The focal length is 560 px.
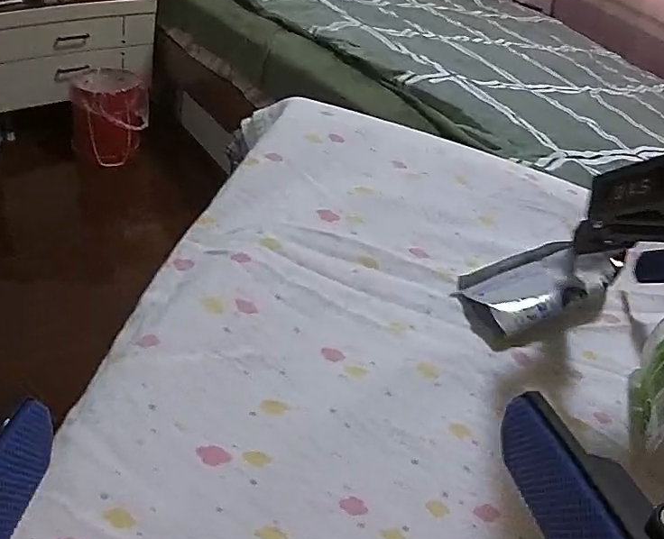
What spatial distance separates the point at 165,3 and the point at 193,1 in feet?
0.65

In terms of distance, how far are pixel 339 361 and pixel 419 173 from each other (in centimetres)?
15.2

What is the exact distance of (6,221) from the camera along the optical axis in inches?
53.29

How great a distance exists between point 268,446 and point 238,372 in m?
0.03

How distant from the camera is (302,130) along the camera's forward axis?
1.092 feet

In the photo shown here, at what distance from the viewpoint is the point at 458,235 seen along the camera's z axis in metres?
0.30

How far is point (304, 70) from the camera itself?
1190 millimetres

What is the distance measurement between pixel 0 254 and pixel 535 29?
2.09 meters

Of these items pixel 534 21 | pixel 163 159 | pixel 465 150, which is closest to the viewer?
pixel 465 150

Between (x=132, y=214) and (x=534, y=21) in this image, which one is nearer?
(x=132, y=214)

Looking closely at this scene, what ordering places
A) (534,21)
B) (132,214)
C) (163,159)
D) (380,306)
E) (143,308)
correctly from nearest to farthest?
1. (143,308)
2. (380,306)
3. (132,214)
4. (163,159)
5. (534,21)

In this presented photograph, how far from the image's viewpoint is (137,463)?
16.7 cm

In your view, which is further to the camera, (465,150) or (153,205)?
(153,205)

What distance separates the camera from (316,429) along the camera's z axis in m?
0.20

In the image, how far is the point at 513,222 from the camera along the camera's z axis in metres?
0.32

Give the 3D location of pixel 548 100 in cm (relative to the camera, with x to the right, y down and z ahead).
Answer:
(52.4, -39.5, 121.3)

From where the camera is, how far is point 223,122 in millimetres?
1503

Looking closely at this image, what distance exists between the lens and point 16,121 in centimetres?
166.1

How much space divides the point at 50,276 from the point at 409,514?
50.74 inches

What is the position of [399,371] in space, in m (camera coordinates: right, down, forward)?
(0.028, 0.042, 0.225)

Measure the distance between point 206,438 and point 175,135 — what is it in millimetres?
1739

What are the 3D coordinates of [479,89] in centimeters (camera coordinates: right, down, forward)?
(31.9, -37.6, 110.6)

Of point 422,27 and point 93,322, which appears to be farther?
point 422,27
